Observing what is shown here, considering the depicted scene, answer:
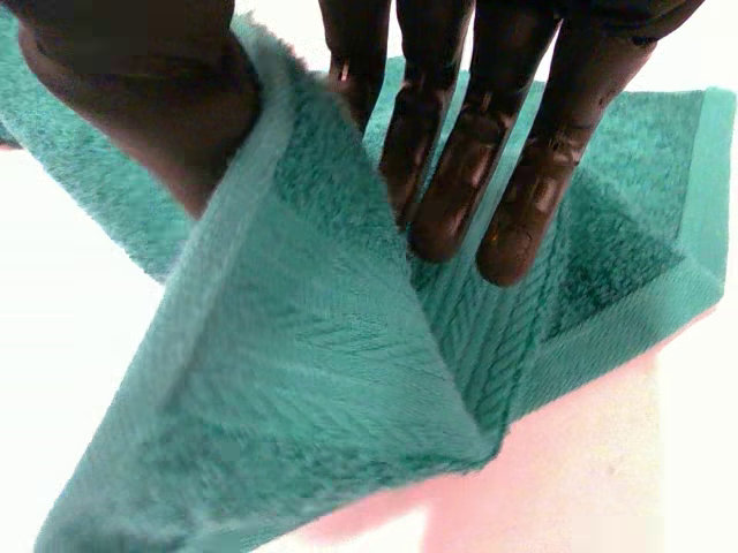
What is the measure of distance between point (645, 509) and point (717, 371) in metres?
0.050

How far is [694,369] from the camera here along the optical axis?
13.7 cm

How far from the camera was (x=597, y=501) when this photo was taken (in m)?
0.120

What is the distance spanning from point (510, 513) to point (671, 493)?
43mm

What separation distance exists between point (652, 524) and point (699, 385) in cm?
4.4

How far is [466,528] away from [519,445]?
27 millimetres

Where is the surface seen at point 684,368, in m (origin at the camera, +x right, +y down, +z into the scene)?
(0.097, 0.029, 0.137)

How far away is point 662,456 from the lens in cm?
12.5

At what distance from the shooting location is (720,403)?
13.1cm

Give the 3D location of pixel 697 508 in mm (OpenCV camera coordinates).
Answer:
(86, 61, 116)

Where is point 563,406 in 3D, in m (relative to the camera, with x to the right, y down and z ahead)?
(0.058, 0.039, 0.131)

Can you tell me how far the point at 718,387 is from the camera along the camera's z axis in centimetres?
13.3

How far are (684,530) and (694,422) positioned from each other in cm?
3.0

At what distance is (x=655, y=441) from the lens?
0.416ft

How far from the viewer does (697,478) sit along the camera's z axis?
0.395 ft

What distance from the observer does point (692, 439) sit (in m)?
0.126

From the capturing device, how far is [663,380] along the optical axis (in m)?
0.136
